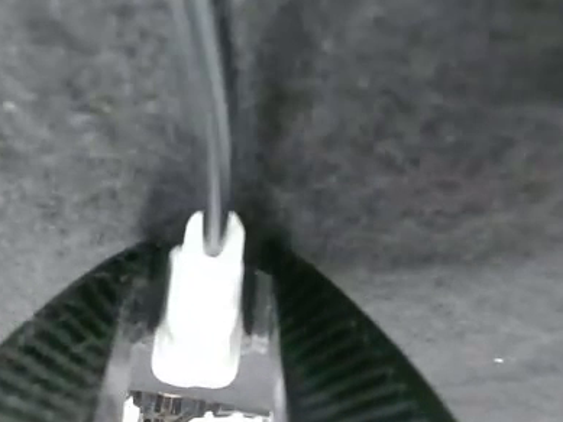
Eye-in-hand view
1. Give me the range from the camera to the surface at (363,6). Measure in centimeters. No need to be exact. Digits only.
6
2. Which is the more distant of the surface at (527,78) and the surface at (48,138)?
surface at (48,138)
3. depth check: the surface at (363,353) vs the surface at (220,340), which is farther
surface at (220,340)
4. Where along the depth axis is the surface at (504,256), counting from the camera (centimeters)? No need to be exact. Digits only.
10
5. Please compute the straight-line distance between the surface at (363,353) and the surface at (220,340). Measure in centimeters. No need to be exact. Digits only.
3
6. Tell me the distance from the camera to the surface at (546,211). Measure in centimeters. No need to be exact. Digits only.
9
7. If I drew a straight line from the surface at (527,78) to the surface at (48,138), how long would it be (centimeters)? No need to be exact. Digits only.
6
